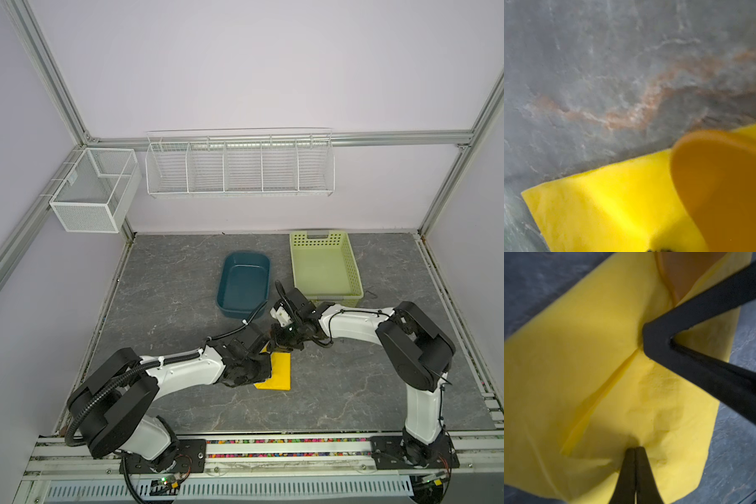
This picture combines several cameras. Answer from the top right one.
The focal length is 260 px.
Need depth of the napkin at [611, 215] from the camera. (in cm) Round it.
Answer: 11 cm.
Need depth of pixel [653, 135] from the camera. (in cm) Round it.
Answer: 8 cm.
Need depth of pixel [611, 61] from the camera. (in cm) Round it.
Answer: 9 cm.
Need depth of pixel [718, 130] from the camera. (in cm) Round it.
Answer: 7 cm.
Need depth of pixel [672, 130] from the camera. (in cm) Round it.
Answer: 8 cm.
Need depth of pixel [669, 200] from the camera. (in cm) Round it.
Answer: 8 cm.
